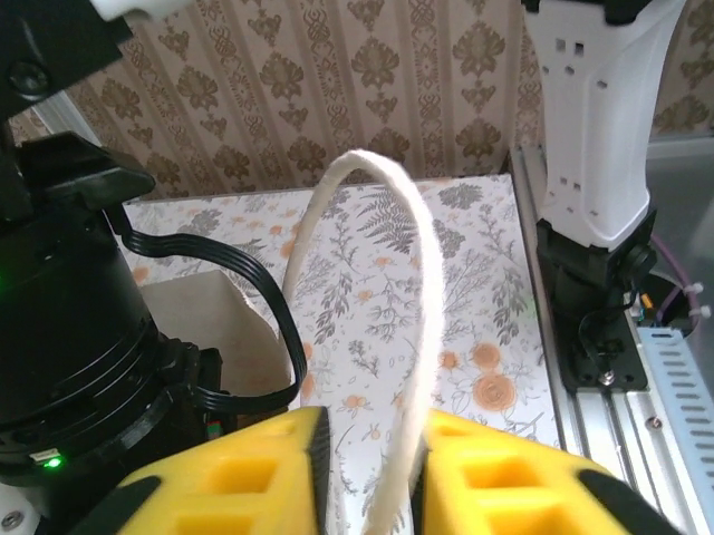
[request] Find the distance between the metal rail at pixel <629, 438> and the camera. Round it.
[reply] 0.37 m, roughly.
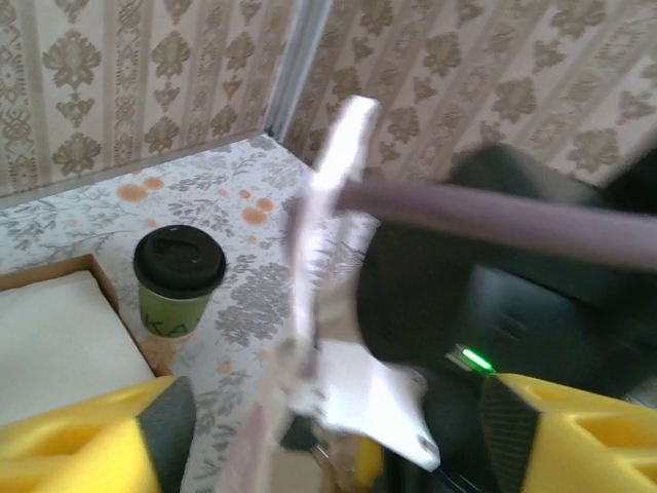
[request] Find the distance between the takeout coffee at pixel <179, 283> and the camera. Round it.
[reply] 0.37 m, roughly.
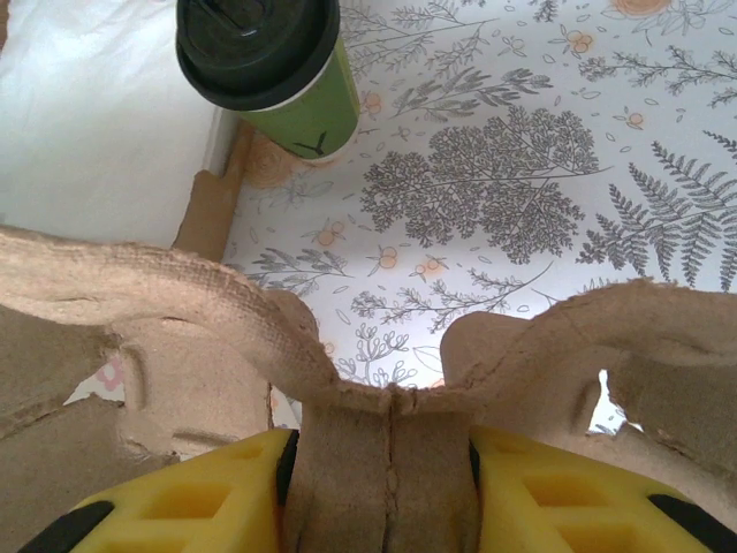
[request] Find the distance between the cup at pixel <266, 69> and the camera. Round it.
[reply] 0.21 m, roughly.
